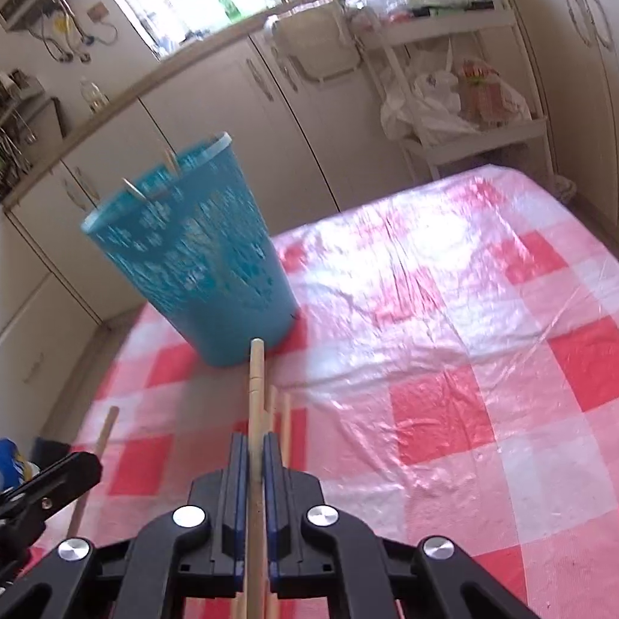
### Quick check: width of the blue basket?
10.5 cm

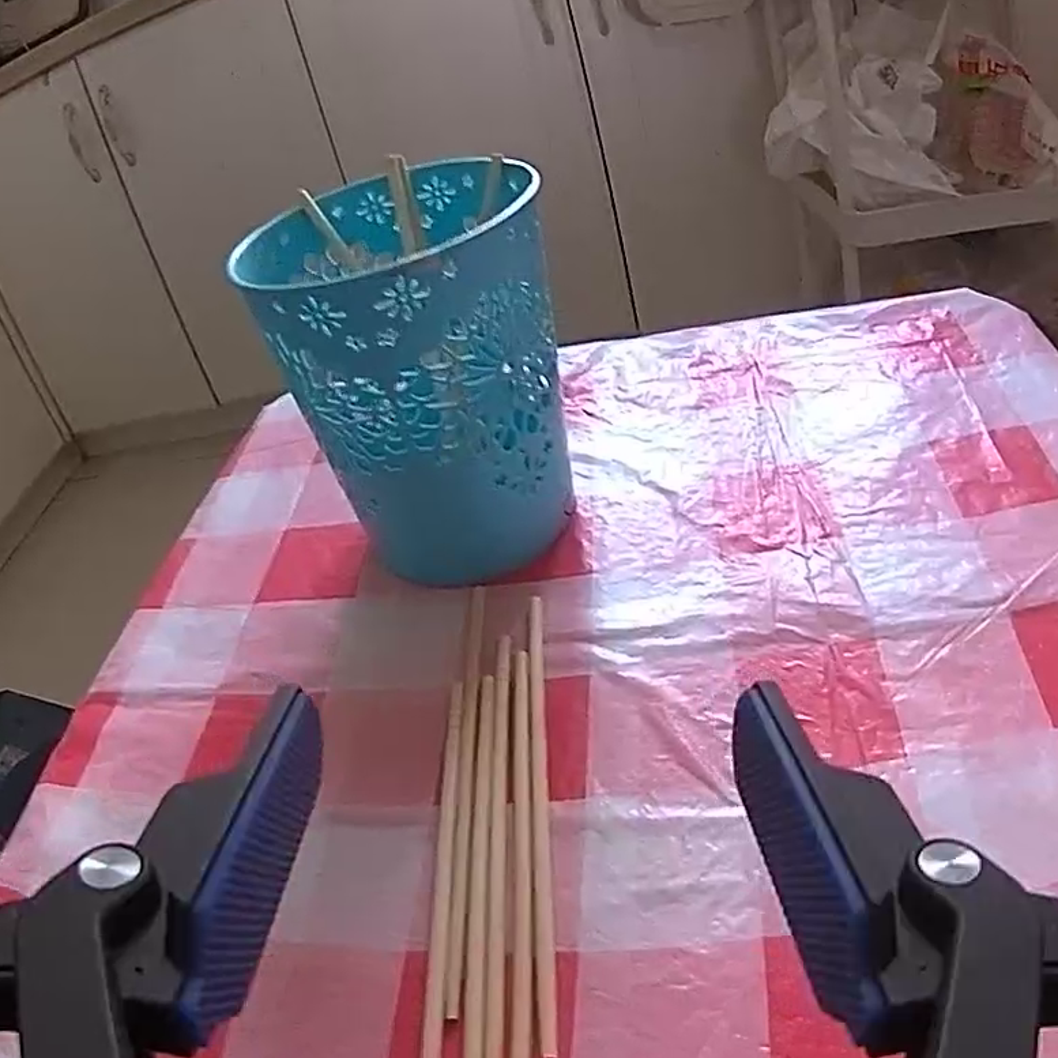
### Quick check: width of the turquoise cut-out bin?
10.8 cm

